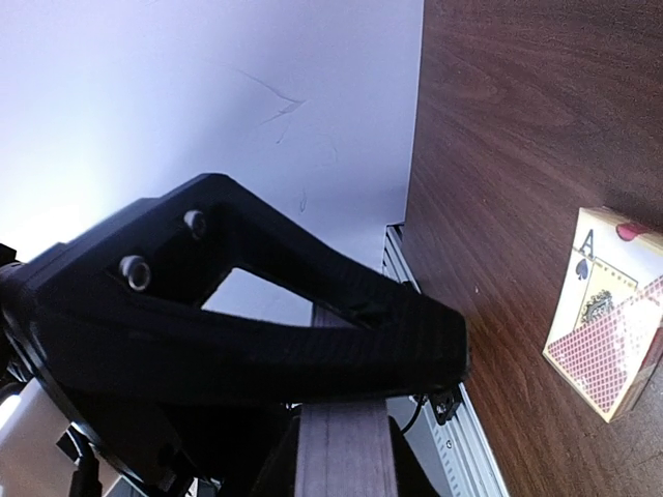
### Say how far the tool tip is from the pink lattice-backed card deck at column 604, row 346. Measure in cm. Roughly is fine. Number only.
13

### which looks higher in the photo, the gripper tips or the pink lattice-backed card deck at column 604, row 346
the pink lattice-backed card deck at column 604, row 346

